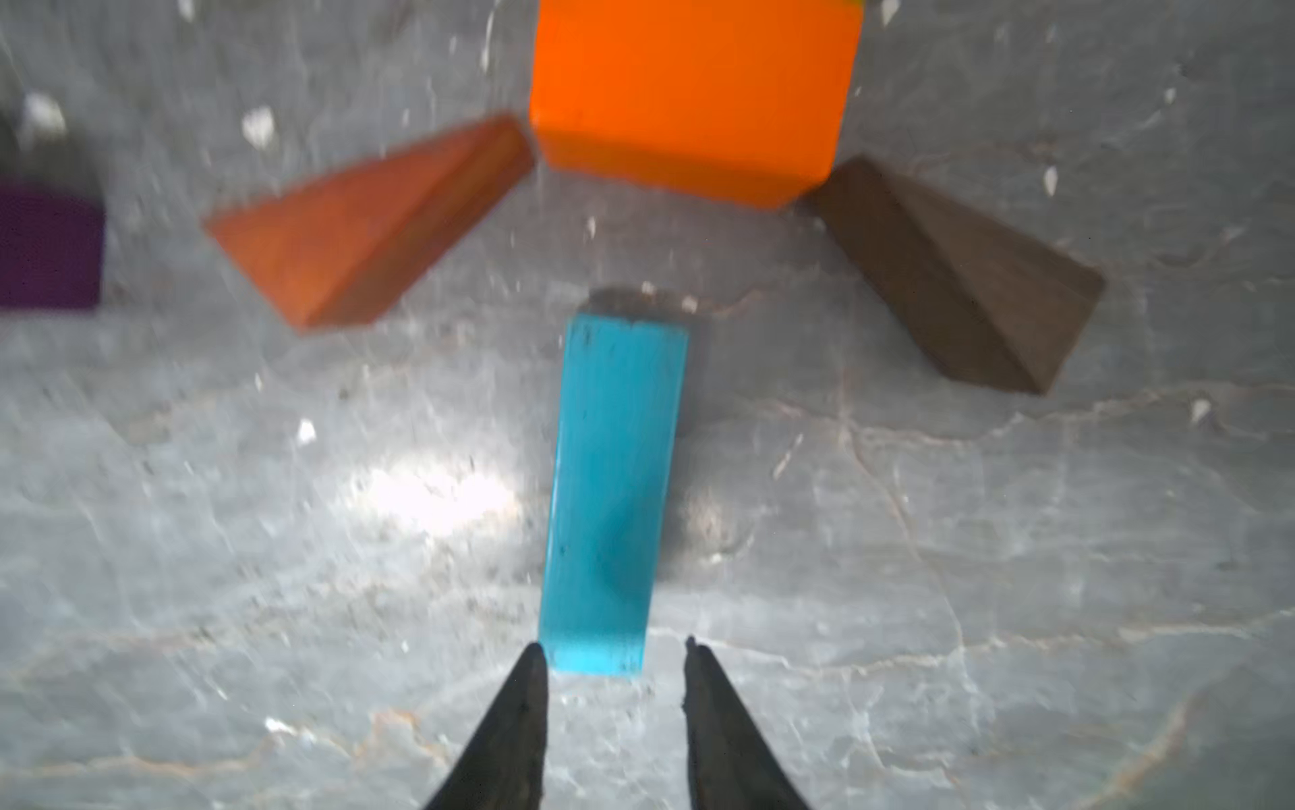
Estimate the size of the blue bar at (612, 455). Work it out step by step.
Real size ≈ 8.7 cm
Endpoints: (587, 673), (629, 321)
Size in the image = √((629 - 587)² + (673 - 321)²) = 354 px
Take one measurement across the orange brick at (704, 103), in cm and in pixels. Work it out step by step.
Real size ≈ 5.9 cm
Endpoints: (531, 103), (844, 103)
Size in the image = 844 - 531 = 313 px
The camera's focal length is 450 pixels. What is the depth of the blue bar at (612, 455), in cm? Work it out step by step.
Depth = focal length · real size / size in the image = 450 · 8.7 / 354 = 11.1 cm
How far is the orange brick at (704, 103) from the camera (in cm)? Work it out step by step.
Depth = focal length · real size / size in the image = 450 · 5.9 / 313 = 8.5 cm
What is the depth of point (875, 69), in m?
0.11
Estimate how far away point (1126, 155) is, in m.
0.12
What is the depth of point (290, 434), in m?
0.12
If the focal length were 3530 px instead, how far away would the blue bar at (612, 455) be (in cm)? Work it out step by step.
Depth = focal length · real size / size in the image = 3530 · 8.7 / 354 = 86.8 cm
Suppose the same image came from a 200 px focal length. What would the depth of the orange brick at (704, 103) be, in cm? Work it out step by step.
Depth = focal length · real size / size in the image = 200 · 5.9 / 313 = 3.8 cm
